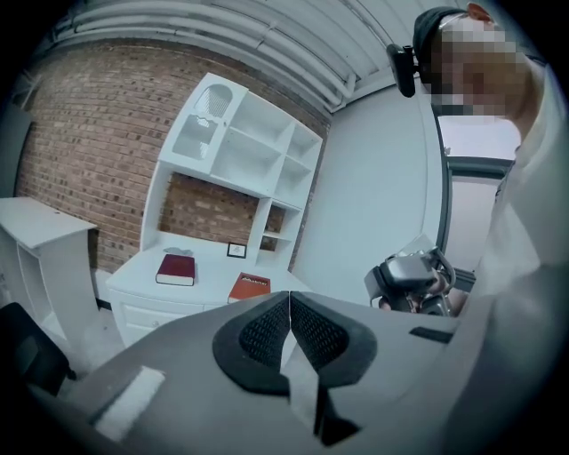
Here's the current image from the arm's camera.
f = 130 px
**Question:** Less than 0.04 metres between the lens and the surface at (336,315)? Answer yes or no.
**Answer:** No.

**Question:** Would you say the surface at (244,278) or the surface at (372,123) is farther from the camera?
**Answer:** Between the surface at (372,123) and the surface at (244,278), the one that lies farther from the camera is the surface at (372,123).

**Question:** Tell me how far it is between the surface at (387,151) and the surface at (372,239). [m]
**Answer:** The 3D distance between the surface at (387,151) and the surface at (372,239) comes to 0.733 metres.

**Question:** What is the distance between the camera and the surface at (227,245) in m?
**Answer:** Along the camera's viewing axis, the surface at (227,245) is 1.000 metres out.

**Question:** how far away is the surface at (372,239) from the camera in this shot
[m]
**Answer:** Measured from the camera, the surface at (372,239) is 0.870 metres away.

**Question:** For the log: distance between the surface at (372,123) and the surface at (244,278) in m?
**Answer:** The surface at (372,123) and the surface at (244,278) sit about 1.678 metres from each other.

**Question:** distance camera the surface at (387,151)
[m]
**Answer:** Relative to the camera, the surface at (387,151) sits at a depth of 0.866 metres.

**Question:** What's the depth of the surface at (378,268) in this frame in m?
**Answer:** The depth at the surface at (378,268) is 0.110 metres.

